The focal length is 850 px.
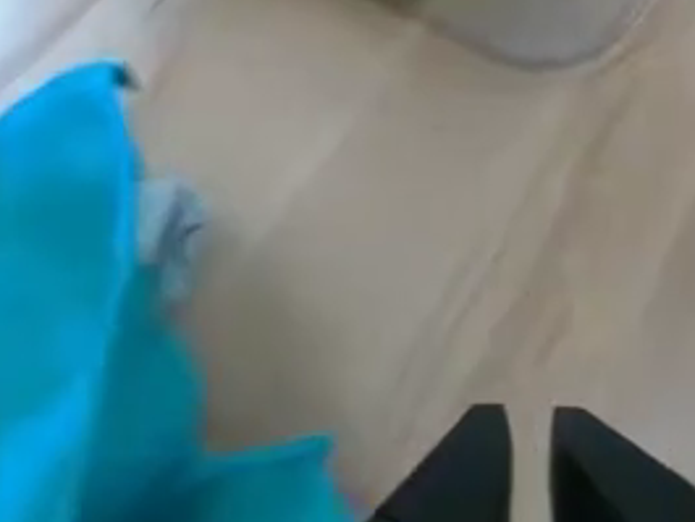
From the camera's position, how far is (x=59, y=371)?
0.618 feet

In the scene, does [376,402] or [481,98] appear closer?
[376,402]

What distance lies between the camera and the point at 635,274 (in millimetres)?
211

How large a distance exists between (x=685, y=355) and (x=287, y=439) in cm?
9.9

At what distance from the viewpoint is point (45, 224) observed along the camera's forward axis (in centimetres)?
20.6

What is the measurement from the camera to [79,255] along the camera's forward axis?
19.8 cm

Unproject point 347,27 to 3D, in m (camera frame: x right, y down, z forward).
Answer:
(0.001, -0.069, 0.258)

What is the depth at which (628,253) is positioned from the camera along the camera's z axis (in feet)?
0.70

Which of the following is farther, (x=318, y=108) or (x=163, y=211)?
(x=318, y=108)

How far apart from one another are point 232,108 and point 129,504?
0.12 m

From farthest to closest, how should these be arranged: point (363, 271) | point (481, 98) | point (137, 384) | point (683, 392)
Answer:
point (481, 98), point (363, 271), point (683, 392), point (137, 384)

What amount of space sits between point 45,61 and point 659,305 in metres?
0.18

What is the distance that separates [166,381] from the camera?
17.9cm

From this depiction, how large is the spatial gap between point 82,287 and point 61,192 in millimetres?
23

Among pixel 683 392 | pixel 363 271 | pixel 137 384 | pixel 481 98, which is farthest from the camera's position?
pixel 481 98

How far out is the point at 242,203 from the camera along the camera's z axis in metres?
0.23

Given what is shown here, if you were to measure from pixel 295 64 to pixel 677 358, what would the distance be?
0.14 meters

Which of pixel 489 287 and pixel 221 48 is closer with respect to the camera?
pixel 489 287

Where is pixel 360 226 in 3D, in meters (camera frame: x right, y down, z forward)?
(0.004, -0.009, 0.225)

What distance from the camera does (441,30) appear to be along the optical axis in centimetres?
25.5

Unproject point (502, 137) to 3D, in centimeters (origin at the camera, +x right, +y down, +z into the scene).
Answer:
(4.4, -3.4, 23.5)

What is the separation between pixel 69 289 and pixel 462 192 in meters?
0.10

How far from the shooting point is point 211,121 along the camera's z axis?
0.24 metres
